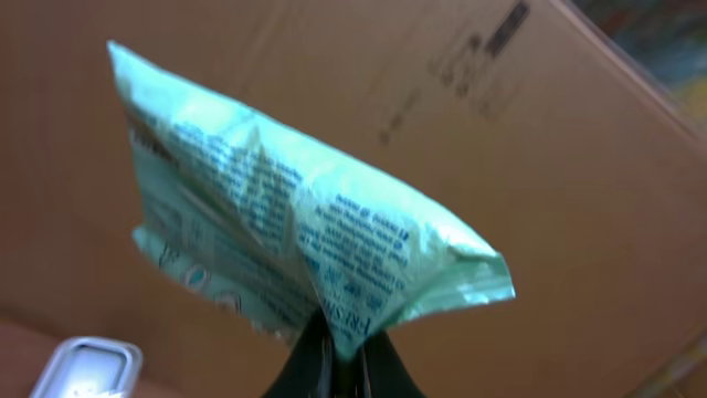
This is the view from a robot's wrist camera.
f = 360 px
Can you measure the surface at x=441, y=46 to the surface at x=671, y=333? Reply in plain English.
The distance is about 606 millimetres.
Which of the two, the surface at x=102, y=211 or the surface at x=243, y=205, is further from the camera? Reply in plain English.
That's the surface at x=102, y=211.
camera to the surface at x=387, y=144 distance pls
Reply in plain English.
Estimated at 470 millimetres.
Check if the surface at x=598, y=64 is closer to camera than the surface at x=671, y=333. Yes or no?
yes
